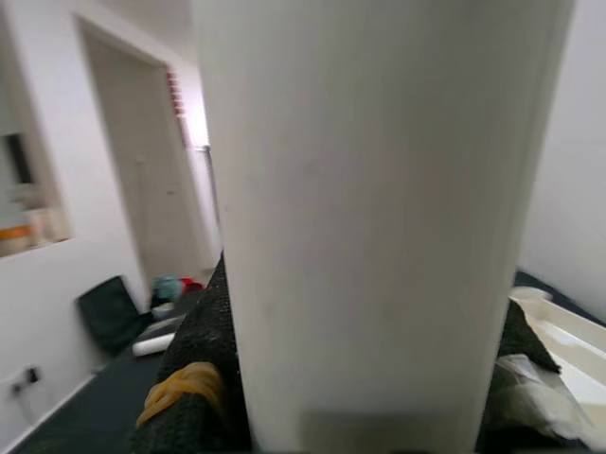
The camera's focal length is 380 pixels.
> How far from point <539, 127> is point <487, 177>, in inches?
approx. 0.4 inches
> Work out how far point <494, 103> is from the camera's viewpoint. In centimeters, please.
approx. 4.7 centimeters
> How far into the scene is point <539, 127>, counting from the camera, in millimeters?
approx. 50 millimeters
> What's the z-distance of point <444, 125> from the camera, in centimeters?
approx. 4.7 centimeters
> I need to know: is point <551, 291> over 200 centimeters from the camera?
no
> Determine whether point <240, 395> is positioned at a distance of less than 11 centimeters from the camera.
yes
